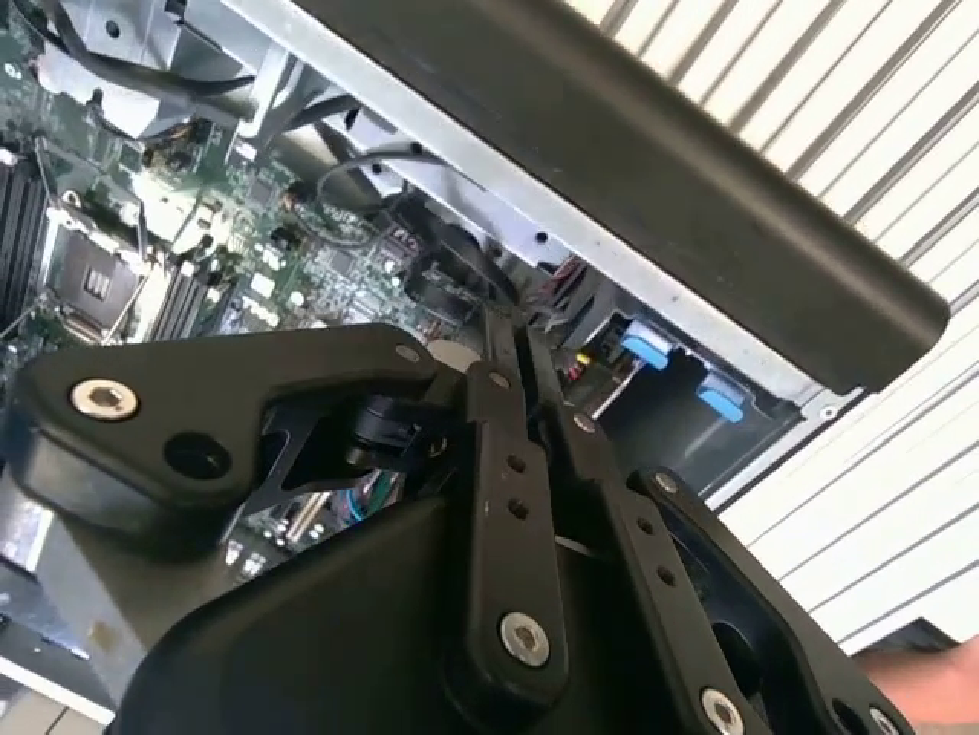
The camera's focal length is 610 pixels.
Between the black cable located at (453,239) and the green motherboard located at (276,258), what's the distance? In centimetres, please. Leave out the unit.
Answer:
11.2
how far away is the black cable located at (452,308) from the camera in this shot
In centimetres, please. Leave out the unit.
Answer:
35.8
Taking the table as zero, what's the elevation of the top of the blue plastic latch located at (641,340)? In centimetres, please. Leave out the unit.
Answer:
15.1
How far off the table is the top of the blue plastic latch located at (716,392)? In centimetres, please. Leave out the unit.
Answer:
15.3
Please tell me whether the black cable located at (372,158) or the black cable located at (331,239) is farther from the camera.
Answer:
black cable located at (331,239)
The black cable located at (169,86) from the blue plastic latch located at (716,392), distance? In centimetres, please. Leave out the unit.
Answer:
21.5
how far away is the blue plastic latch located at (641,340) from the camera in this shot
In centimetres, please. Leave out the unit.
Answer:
19.3
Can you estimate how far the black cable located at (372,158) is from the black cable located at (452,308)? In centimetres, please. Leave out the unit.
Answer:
13.0
